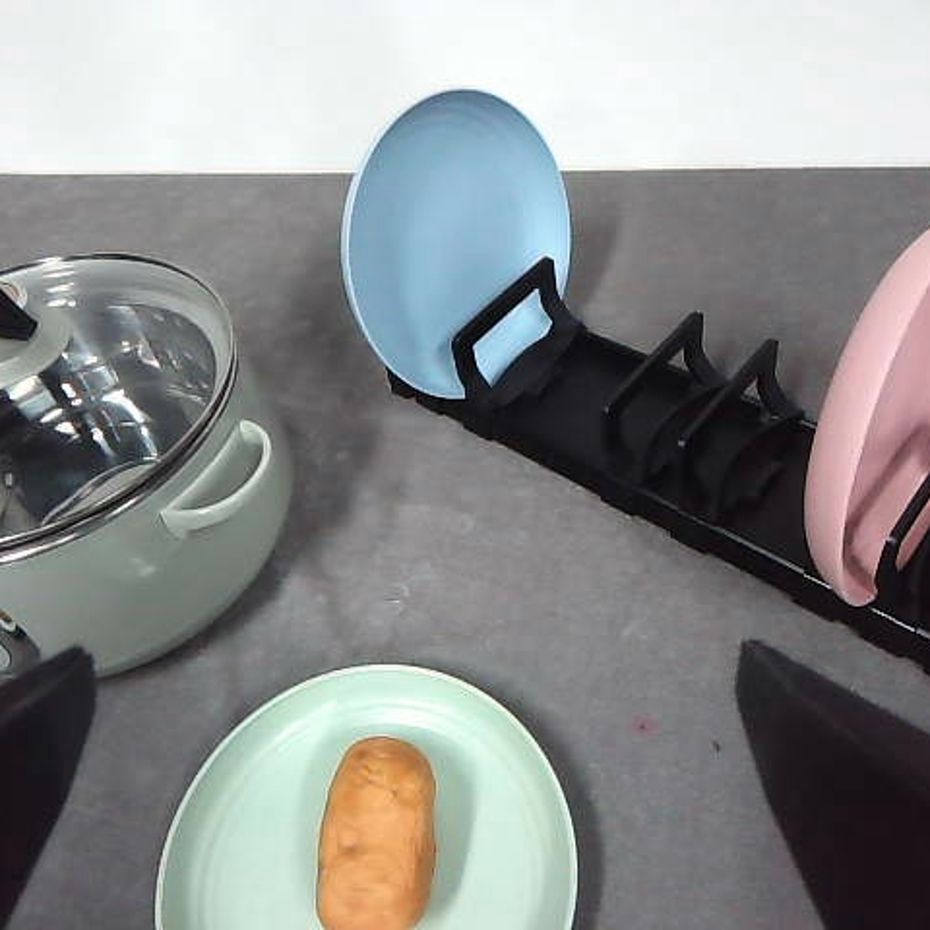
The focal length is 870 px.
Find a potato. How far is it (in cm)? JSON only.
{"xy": [374, 830], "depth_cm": 39.2}
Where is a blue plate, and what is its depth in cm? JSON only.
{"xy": [450, 233], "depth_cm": 60.4}
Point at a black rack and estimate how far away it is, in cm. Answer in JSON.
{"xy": [692, 454], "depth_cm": 50.1}
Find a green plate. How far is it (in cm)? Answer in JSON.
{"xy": [247, 834], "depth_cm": 44.7}
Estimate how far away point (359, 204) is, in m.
0.535
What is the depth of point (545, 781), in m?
0.432
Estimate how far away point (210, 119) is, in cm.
88.6
